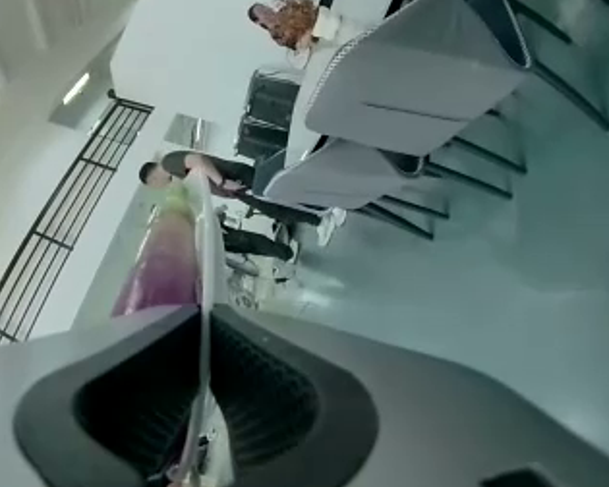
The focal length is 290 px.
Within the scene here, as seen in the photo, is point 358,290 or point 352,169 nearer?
point 352,169

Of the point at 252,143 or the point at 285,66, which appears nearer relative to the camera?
the point at 285,66

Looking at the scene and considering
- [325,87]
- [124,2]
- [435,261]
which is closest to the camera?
[325,87]

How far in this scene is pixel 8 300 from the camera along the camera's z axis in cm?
293.5

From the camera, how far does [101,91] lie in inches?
190.64

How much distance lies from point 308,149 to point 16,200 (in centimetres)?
531.1

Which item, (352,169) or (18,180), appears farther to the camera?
(18,180)

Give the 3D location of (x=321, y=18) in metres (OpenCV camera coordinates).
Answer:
(0.106, -0.739, 0.823)

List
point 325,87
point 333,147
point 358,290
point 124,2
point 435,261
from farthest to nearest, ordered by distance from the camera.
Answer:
point 124,2 → point 358,290 → point 435,261 → point 333,147 → point 325,87

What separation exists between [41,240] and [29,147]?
80.25 inches

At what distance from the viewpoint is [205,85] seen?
14.167 ft

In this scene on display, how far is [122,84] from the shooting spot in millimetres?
4246

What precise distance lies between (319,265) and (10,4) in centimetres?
745.5

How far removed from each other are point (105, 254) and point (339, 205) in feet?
13.159

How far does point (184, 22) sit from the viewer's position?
10.546 feet

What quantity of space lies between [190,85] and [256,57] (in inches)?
55.19

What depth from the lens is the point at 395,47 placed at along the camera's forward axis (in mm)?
450

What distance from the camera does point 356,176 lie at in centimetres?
87.4

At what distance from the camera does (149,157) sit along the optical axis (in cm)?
445.9

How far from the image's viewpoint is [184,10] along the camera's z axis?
3.042m

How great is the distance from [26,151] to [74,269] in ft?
8.872

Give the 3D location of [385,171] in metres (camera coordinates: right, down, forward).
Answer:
(0.241, -0.201, 0.860)

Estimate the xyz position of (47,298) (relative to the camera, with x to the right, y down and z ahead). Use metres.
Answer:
(-3.486, 1.016, 3.164)
